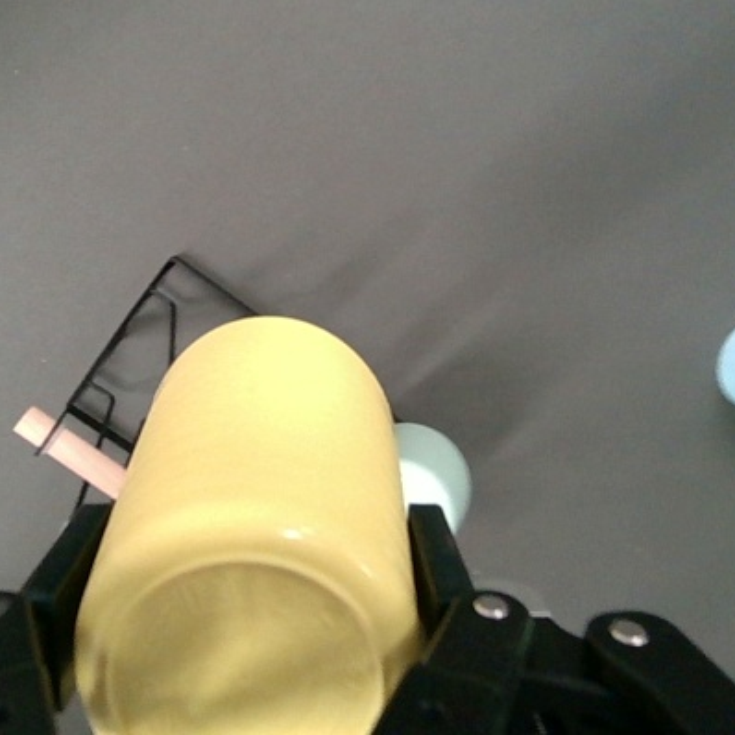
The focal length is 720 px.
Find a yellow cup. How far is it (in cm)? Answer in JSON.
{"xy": [248, 606], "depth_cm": 11.3}
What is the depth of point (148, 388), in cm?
49.4
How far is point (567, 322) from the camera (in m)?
0.50
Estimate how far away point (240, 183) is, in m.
0.47
